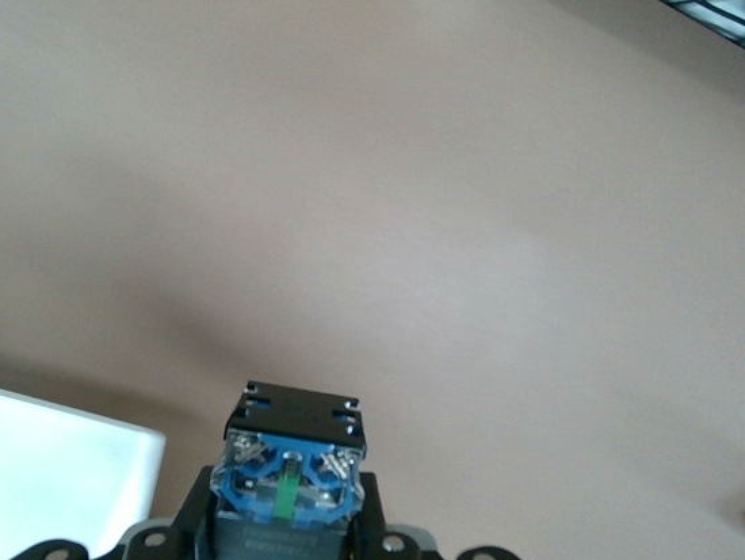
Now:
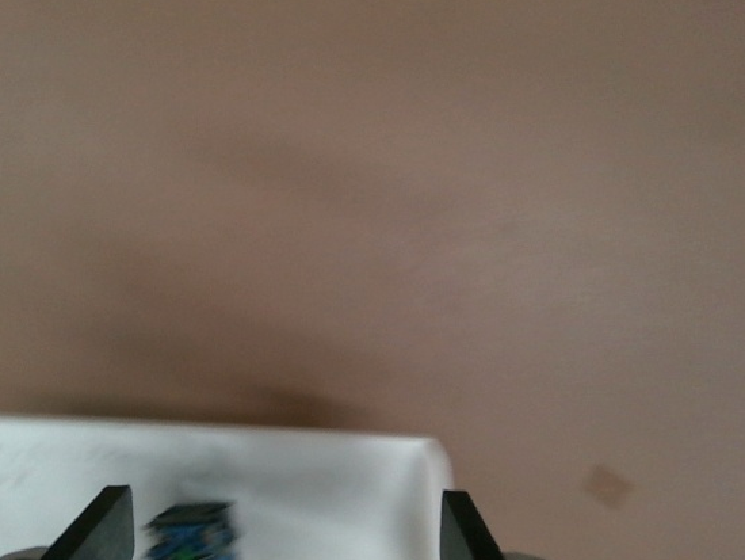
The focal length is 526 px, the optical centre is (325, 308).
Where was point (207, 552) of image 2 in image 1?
moved
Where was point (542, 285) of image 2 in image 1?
[345, 321]
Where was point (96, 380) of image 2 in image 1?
out of view
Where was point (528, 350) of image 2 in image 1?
[320, 377]
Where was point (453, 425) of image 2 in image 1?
hidden
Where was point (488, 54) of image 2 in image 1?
[344, 103]
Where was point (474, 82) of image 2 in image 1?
[326, 124]
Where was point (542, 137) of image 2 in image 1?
[374, 189]
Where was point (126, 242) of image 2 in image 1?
out of view
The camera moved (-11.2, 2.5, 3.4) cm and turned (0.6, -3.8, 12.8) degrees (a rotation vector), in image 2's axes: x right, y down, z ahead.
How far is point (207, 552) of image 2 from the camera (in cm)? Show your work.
Same point in image 1: it moved, so can't triangulate
Depth by eye ~ 24.6 cm
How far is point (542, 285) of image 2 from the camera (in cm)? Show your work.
Same point in image 1: (345, 321)
Lens distortion: small
With the camera's turn undone = (345, 321) rotated by (-0.6, 3.8, -12.8) degrees = (383, 318)
Shift in x = 383 - 542 = -159 px
Pixels from centre = 383 - 325 = 58 px
Depth = (focal length * move right - pixels from centre * move ahead) / shift = (526 * (-11.2) - 58 * 3.4) / (-159) = (-5891.2 - 197.2) / (-159) = -6088.4 / (-159) = 38.3 cm
